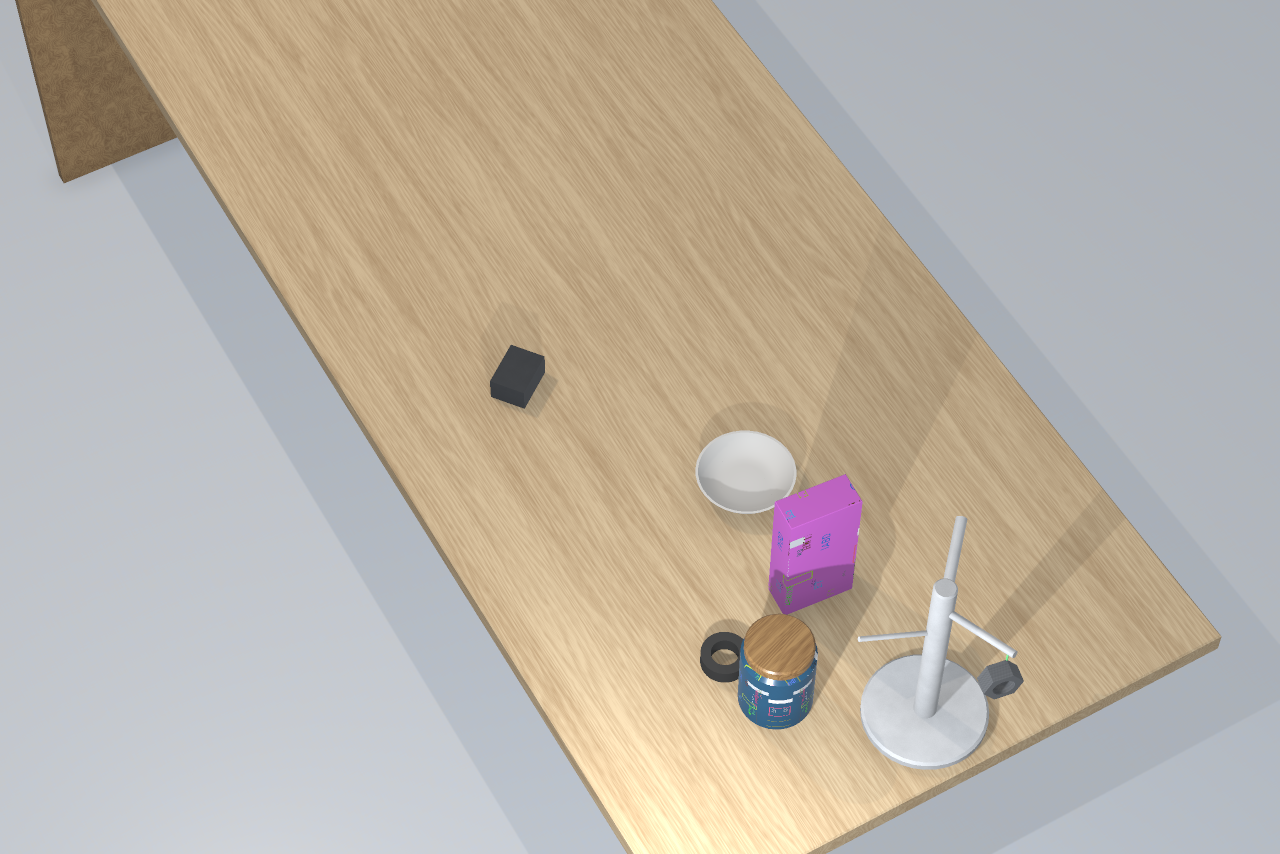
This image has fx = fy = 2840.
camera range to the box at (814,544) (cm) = 313
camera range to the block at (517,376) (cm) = 339
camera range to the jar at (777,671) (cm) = 305
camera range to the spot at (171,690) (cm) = 410
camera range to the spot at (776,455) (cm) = 334
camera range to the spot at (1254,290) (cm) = 453
